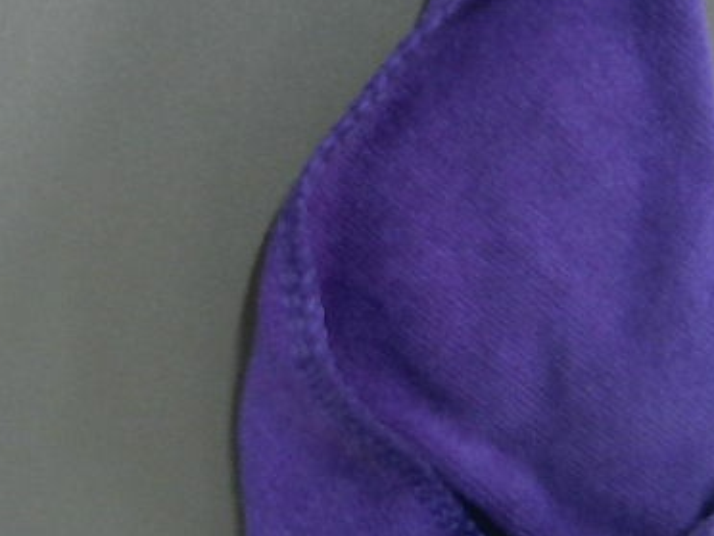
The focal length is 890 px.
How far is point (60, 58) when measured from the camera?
0.459 ft

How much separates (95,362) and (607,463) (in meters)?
0.09

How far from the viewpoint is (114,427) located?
149 millimetres

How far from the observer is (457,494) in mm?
155

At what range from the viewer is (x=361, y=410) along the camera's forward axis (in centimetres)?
14.3

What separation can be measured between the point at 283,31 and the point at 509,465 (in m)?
0.09

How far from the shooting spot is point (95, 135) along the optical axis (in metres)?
0.14

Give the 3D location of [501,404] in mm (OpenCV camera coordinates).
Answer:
(25, 24, 155)

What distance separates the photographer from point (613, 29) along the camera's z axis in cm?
15.5

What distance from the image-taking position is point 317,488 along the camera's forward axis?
0.490 feet

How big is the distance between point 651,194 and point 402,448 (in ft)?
0.20

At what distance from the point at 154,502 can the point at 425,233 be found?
0.217 feet

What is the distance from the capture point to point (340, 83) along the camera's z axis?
155 mm

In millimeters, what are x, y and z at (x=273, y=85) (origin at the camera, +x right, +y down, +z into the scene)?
(-14, -31, 152)

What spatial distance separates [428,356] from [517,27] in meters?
0.06

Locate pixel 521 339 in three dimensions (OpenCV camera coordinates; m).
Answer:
(0.028, 0.012, 0.155)

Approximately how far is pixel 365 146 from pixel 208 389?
5.0 centimetres

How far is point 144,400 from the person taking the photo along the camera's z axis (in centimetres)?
15.0
